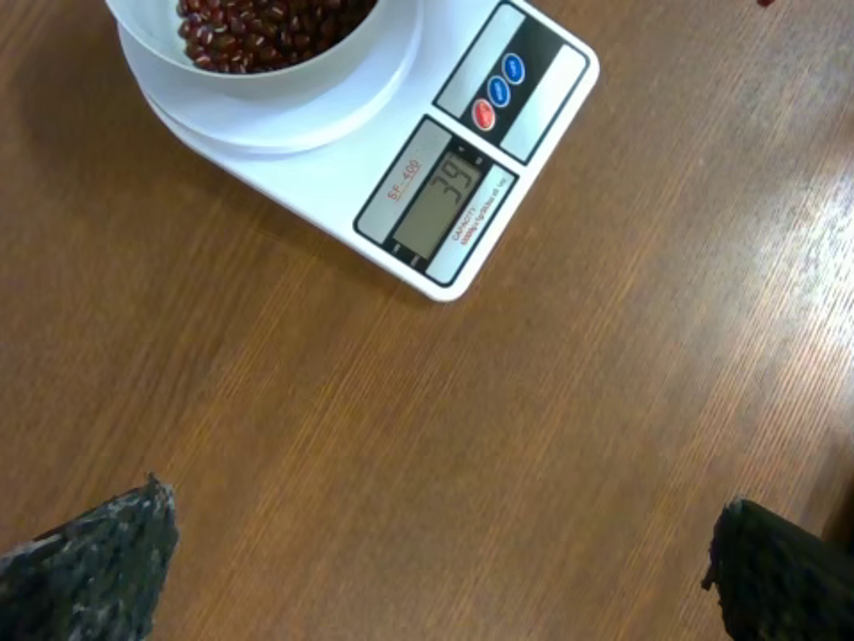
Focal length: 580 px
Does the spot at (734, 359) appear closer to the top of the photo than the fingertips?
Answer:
yes
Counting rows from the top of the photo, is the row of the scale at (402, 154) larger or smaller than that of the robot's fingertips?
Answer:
smaller
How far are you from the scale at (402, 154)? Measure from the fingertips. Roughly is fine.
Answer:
0.22 m
